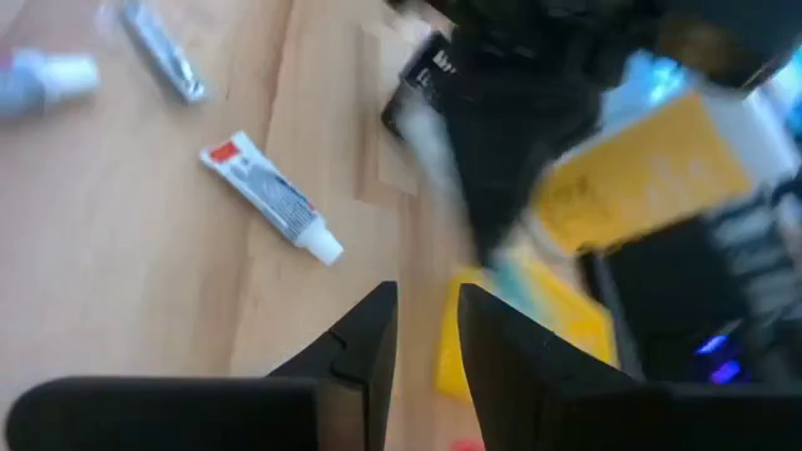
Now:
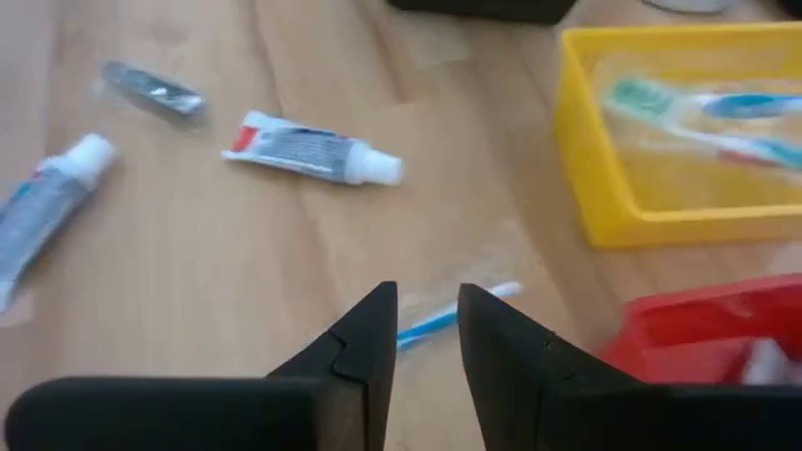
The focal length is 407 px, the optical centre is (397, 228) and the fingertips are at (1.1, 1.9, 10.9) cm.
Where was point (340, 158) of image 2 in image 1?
[300, 221]
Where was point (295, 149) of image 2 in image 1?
[265, 190]
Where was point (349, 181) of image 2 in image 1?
[295, 243]
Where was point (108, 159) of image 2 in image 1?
[84, 86]
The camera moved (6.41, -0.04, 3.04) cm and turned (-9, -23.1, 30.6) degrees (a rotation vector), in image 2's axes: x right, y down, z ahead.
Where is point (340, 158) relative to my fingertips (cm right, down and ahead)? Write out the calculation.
Same point in image 1: (300, 221)
Lens distortion: small
With the camera's turn undone = (300, 221) rotated by (9, 23.1, -30.6) degrees = (452, 166)
Shift in x = 452 - 340 = 112 px
Pixels from centre = 452 - 397 = 55 px
Depth = (focal length * move right - pixels from centre * move ahead) / shift = (407 * 6.41 - 55 * 3.04) / 112 = (2608.87 - 167.2) / 112 = 2441.67 / 112 = 21.8 cm
Right of the camera = (x - centre x) * depth / focal length = (340 - 397) * 21.8 / 407 = -3.1 cm
Down from the camera = (y - centre y) * depth / focal length = (158 - 228) * 21.8 / 407 = -3.7 cm
Offset = (right, down, depth) - fingertips = (-3.1, -3.7, 21.8) - (1.1, 1.9, 10.9) = (-4.2, -5.6, 10.9) cm
Would the fingertips close on that exact spot? no
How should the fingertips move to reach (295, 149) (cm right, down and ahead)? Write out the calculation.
Same point in image 1: (265, 190)
Lens distortion: small
With the camera's turn undone = (265, 190) rotated by (9, 23.1, -30.6) degrees = (408, 158)
Shift in x = 408 - 295 = 113 px
Pixels from centre = 408 - 397 = 11 px
Depth = (focal length * move right - pixels from centre * move ahead) / shift = (407 * 6.41 - 11 * 3.04) / 113 = (2608.87 - 33.44) / 113 = 2575.43 / 113 = 22.8 cm
Right of the camera = (x - centre x) * depth / focal length = (295 - 397) * 22.8 / 407 = -5.7 cm
Down from the camera = (y - centre y) * depth / focal length = (149 - 228) * 22.8 / 407 = -4.4 cm
Offset = (right, down, depth) - fingertips = (-5.7, -4.4, 22.8) - (1.1, 1.9, 10.9) = (-6.8, -6.3, 11.9) cm
Would the fingertips close on that exact spot? no
